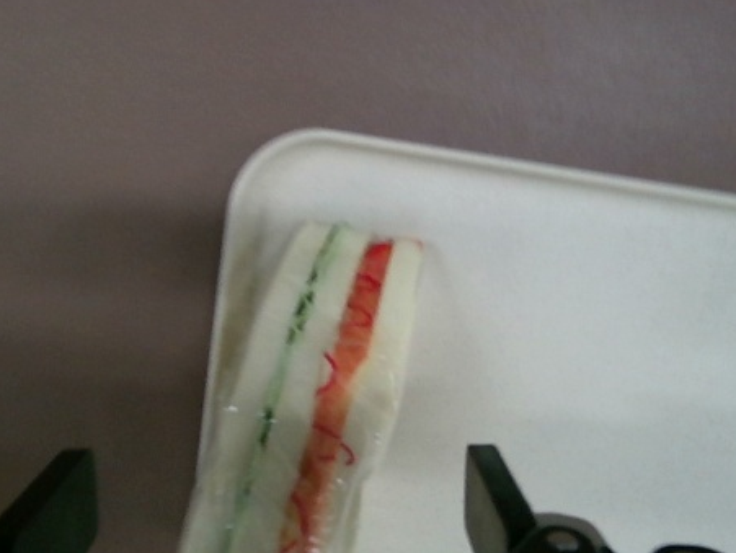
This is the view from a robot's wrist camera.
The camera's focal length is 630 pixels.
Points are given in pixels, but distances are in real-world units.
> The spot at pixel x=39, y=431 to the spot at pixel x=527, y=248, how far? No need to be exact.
Estimated: 219 mm.
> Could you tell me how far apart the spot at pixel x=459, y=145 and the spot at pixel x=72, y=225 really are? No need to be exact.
I get 158 mm.
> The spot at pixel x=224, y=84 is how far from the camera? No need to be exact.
Somewhere near 241 mm.
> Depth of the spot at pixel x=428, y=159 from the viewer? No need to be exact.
Close to 239 mm.
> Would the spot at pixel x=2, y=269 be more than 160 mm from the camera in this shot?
yep
